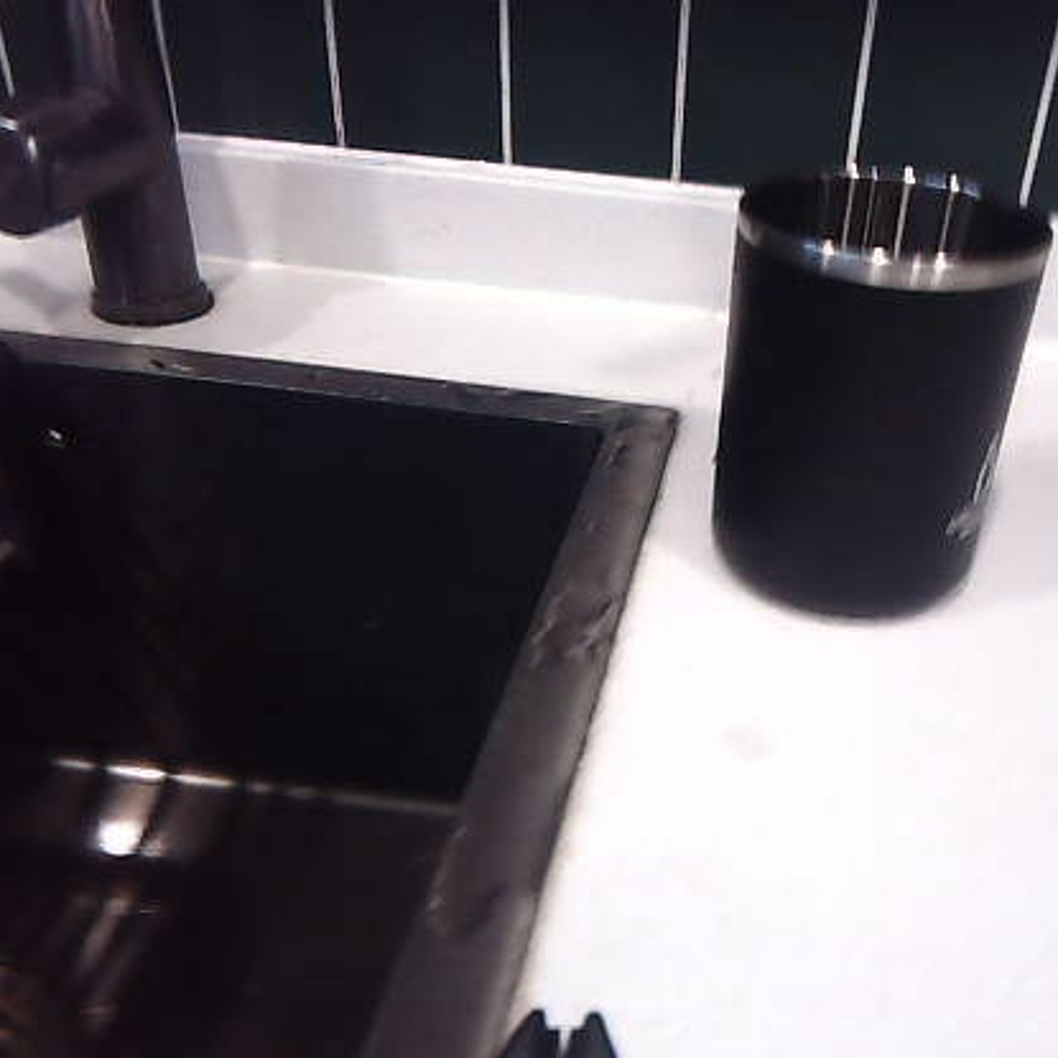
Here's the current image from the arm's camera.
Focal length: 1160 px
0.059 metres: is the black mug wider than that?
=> yes
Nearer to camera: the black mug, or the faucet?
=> the black mug
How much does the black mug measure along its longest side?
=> about 0.13 metres
